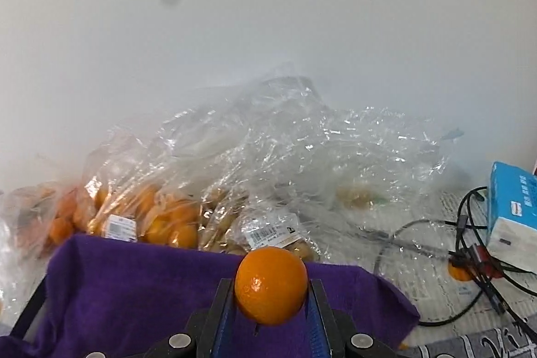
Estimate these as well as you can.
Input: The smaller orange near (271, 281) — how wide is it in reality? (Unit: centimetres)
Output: 2.8 centimetres.
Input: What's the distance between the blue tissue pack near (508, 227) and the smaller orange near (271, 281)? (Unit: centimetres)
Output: 27.6 centimetres.
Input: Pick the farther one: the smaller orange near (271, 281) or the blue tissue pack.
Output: The blue tissue pack.
